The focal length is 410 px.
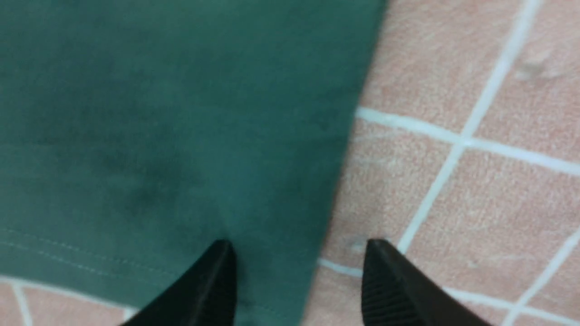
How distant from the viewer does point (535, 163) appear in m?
0.099

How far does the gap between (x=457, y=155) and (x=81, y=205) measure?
4.03 inches

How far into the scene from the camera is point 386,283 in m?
0.096

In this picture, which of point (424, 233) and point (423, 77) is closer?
point (423, 77)

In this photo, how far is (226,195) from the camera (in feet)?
0.363

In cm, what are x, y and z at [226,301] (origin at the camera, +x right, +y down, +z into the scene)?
(-1.7, 3.3, 10.3)

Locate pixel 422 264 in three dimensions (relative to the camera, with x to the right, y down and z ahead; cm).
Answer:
(3.7, 2.8, 11.8)

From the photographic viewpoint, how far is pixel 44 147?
0.109m

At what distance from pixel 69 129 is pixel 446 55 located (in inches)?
3.65

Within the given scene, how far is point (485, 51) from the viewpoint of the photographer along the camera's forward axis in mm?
87

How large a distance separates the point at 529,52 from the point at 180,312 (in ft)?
0.290

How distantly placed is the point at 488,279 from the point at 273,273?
0.205 ft

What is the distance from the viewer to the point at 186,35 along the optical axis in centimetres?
9.1

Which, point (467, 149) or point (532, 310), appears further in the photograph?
point (532, 310)

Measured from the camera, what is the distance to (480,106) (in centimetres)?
9.3

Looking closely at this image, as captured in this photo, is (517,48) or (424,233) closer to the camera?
(517,48)

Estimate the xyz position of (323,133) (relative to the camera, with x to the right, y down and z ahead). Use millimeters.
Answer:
(8, -9, 101)

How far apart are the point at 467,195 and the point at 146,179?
0.084 m

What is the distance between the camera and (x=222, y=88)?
97mm

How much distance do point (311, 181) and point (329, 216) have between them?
12 millimetres

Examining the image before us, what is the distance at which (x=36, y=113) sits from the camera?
4.09 inches
